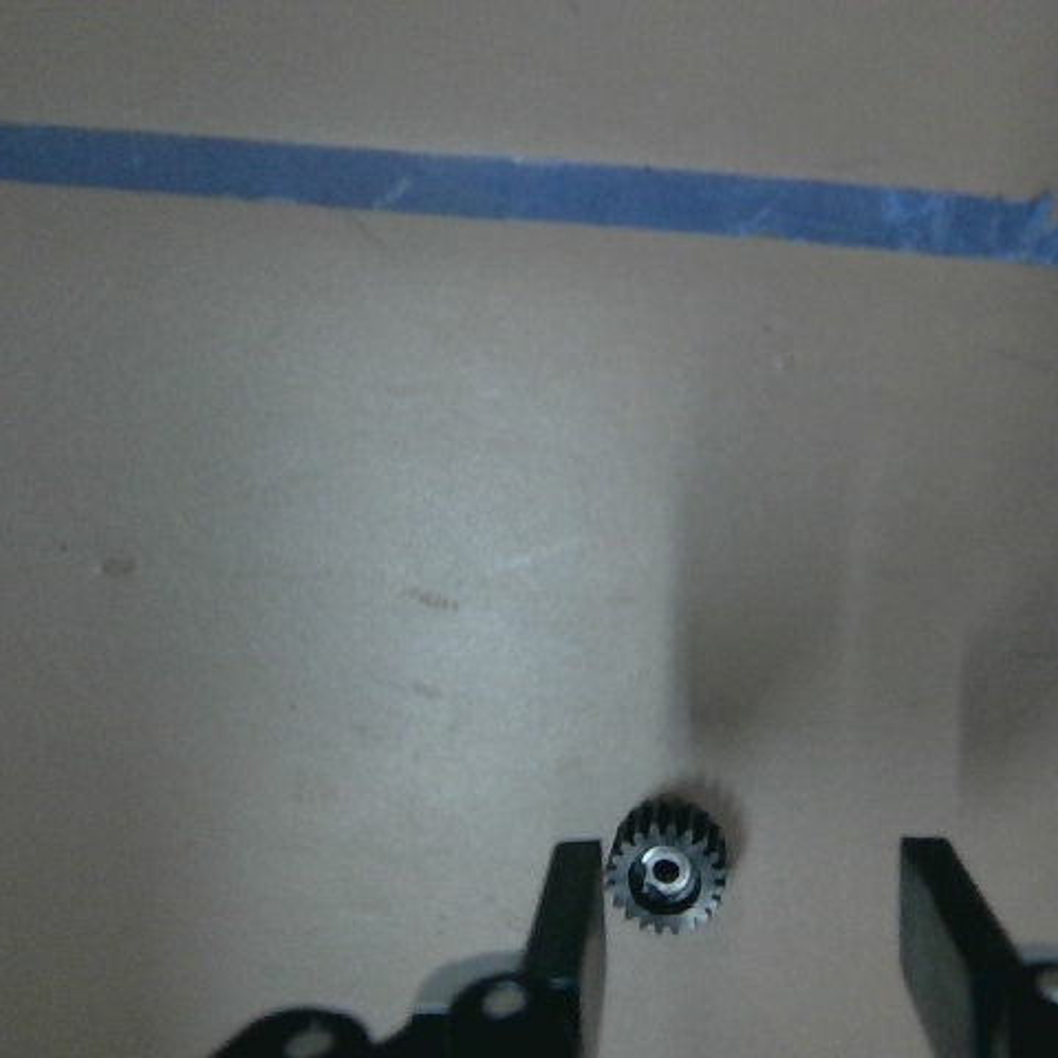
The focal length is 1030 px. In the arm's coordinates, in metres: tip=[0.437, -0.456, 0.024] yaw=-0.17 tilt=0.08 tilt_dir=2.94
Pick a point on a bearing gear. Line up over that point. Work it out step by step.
Bearing gear: pixel (666, 865)
Going straight down, the gripper lands at: (751, 818)
Offset right in the image ≈ -0.015 m
Offset up in the image ≈ -0.007 m
Image right, in the arm's axes = (cos(yaw), sin(yaw)) = (cos(-0.17), sin(-0.17)) = (0.986, -0.169)
Image up, in the arm's axes = (-sin(yaw), cos(yaw)) = (0.169, 0.986)
Move = offset right · image right + offset up · image up = -0.015 · (0.986, -0.169) + (-0.007) · (0.169, 0.986) = (-0.016, -0.004) m
Target = tip + move = (0.437, -0.456) + (-0.016, -0.004) = (0.421, -0.460) m
Length of the move = √((-0.016)² + (-0.004)²) = 0.016 m
Lined up before moving (within 0.02 m)? 0.016 < 0.02, so yes
